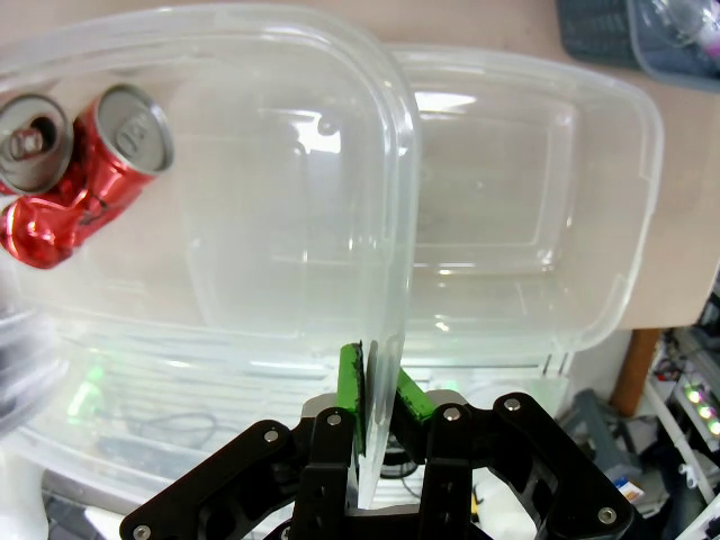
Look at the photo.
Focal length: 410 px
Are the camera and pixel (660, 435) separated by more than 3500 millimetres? no
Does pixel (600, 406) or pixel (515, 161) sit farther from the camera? pixel (600, 406)
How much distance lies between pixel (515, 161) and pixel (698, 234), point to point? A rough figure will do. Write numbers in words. two hundred forty-eight millimetres
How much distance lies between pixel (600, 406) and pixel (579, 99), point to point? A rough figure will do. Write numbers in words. one thousand seven hundred forty-one millimetres
